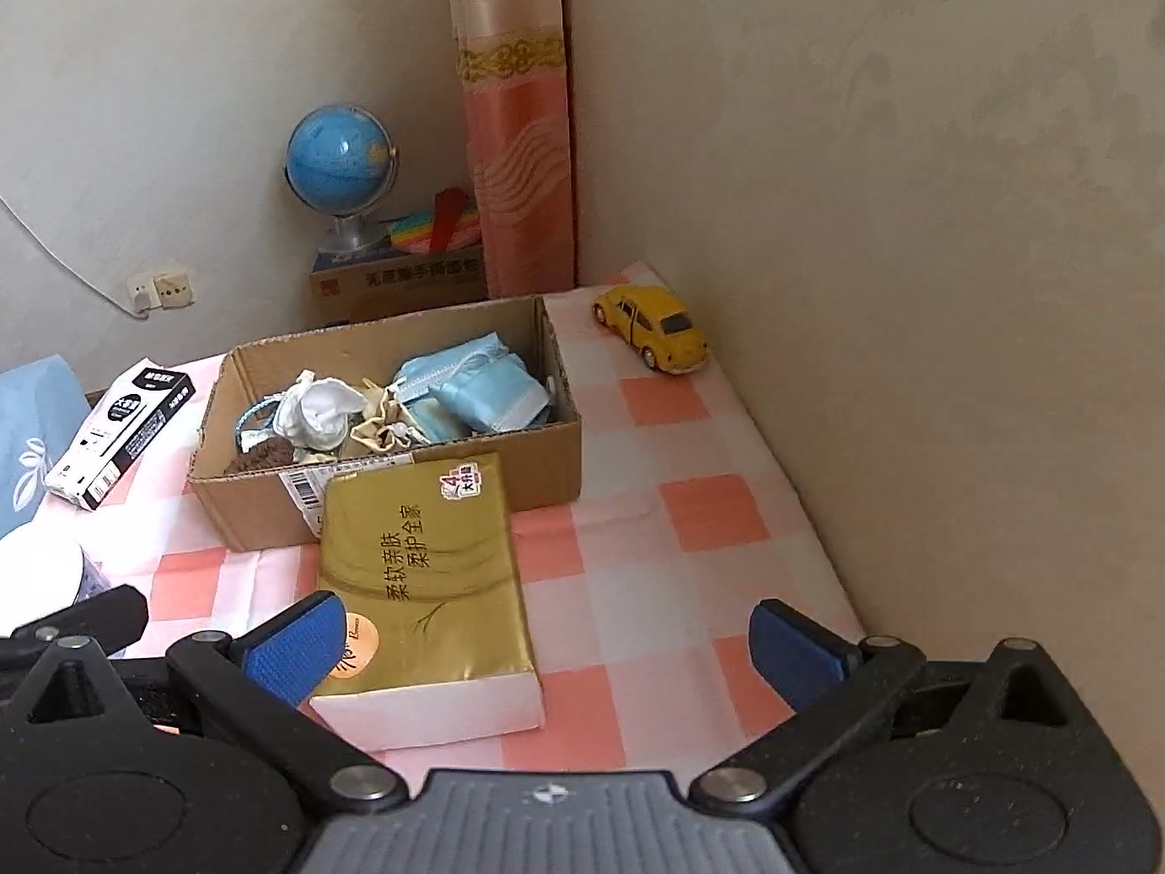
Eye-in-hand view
1. How wide does the hand have to open to take the yellow toy car?
5.1 centimetres
2. The yellow toy car located at column 644, row 316 from the cardboard box located at column 260, row 510, distance?
30.3 centimetres
